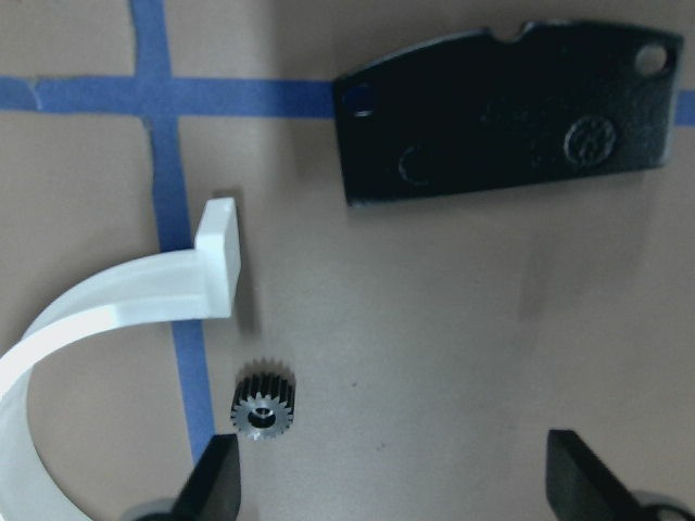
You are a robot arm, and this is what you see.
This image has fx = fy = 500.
The gripper is lined up with the white curved strip at [110, 305] once it moves 7.7 cm to the left and 4.8 cm up.
In the gripper's forward direction, the gap from the tips to the small toothed gear at [262, 401] measures 1.0 cm.
In the plane normal to the approach direction, the tool must move to align with the small toothed gear at [262, 401] by 4.2 cm to the left and 1.0 cm up.
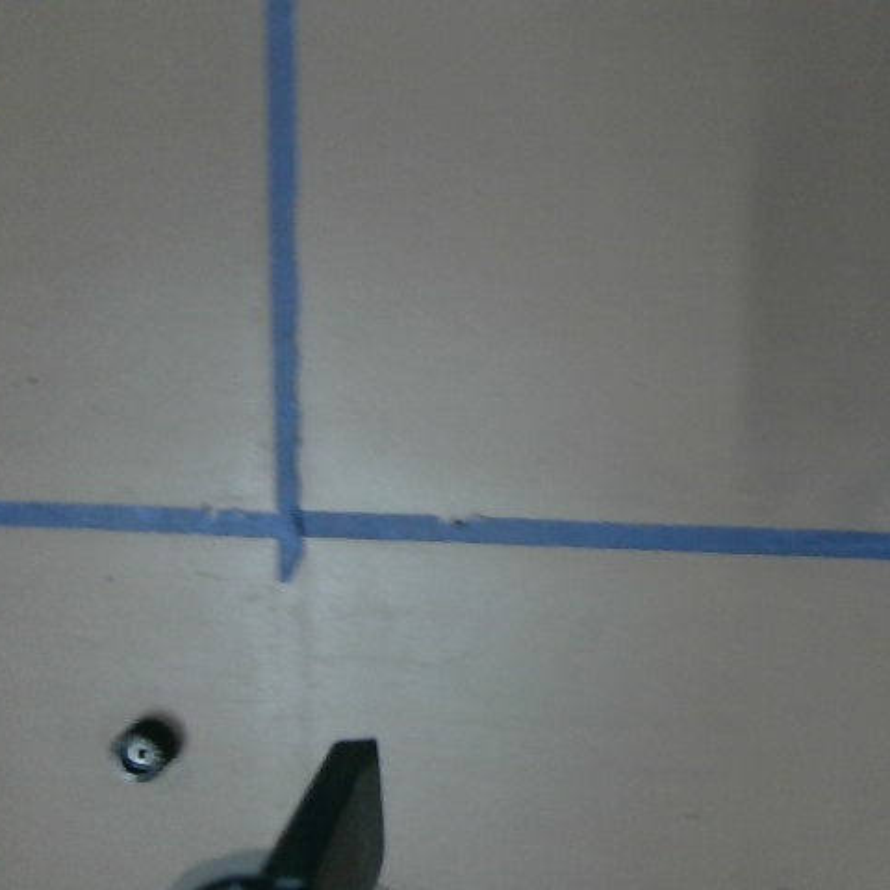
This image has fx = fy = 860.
In the gripper's forward direction, the gap from the tips to the bearing gear at [145, 748] measures 16.2 cm.
